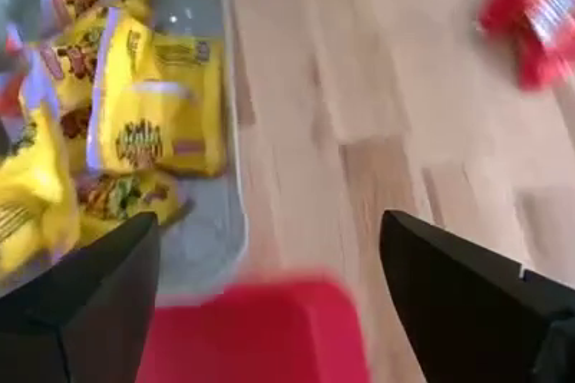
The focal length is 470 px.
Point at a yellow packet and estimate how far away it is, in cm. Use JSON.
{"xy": [158, 91], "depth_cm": 24.2}
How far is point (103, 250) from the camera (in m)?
0.083
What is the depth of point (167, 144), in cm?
24.0
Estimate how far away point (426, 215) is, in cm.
25.6
